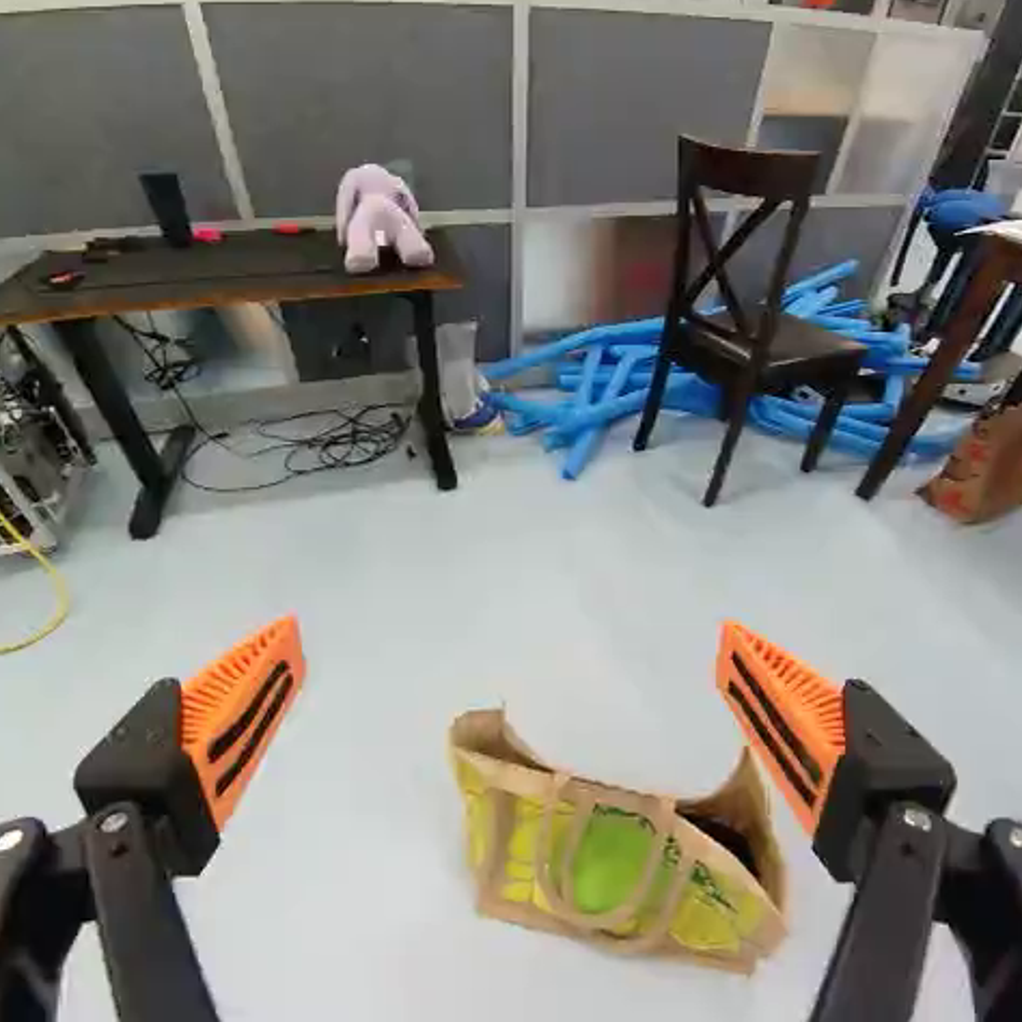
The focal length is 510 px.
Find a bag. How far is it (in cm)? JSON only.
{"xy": [615, 861], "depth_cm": 74.8}
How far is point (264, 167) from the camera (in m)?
1.555
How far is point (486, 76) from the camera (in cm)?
156.0
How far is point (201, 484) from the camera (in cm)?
165.1
